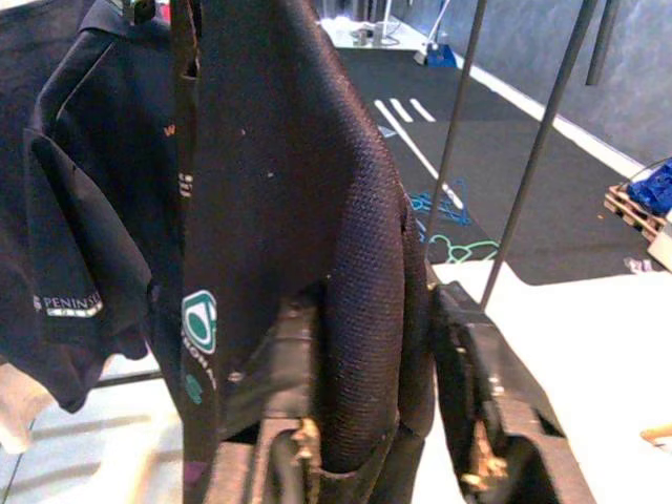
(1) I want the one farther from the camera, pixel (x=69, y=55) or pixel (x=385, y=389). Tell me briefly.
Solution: Of pixel (x=69, y=55) and pixel (x=385, y=389), the camera is farther from pixel (x=69, y=55).
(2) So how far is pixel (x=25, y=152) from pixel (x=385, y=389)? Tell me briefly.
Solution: Pixel (x=385, y=389) lies at a distance from pixel (x=25, y=152) of about 37.4cm.
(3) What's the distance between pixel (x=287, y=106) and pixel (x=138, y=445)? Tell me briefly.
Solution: Between pixel (x=287, y=106) and pixel (x=138, y=445), the distance is 90.0cm.
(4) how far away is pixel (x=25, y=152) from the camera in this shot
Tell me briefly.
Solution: Seen from the camera, pixel (x=25, y=152) lies at a depth of 33.4cm.
